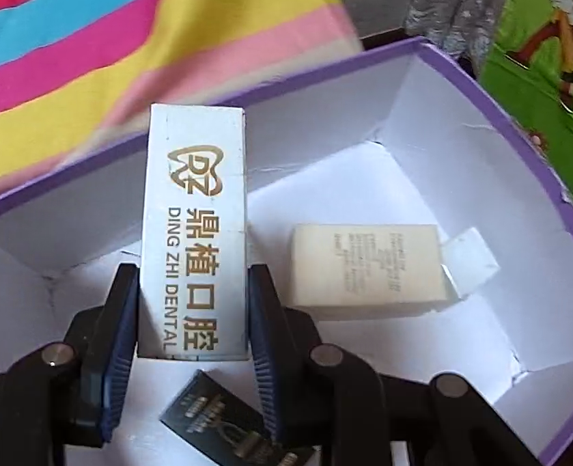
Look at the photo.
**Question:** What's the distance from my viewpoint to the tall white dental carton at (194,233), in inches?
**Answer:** 4.5 inches.

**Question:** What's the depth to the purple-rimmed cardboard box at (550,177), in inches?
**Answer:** 8.6 inches.

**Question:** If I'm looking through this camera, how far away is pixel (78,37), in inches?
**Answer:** 8.4 inches.

